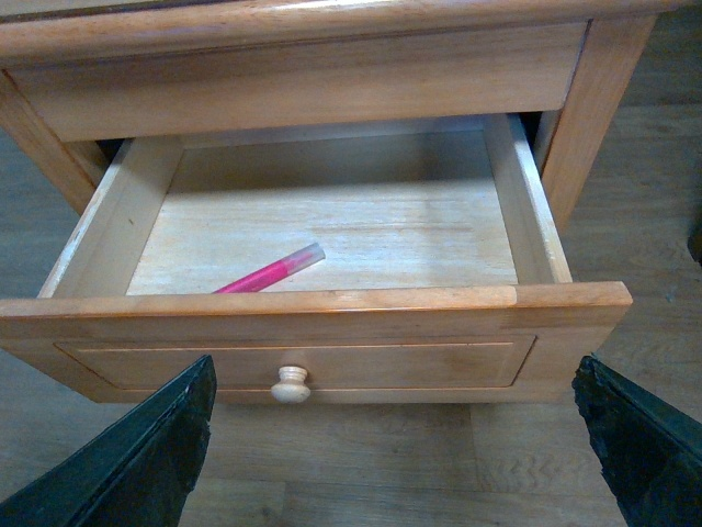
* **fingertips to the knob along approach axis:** 12.2cm
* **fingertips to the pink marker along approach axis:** 23.7cm
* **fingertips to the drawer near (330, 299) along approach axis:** 11.0cm
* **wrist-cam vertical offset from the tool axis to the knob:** 12.6cm down
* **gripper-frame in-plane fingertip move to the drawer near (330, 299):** 1.9cm to the left; 5.6cm down
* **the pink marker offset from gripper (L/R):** 7.5cm to the left
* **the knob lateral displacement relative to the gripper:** 4.5cm to the left
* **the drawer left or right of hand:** left
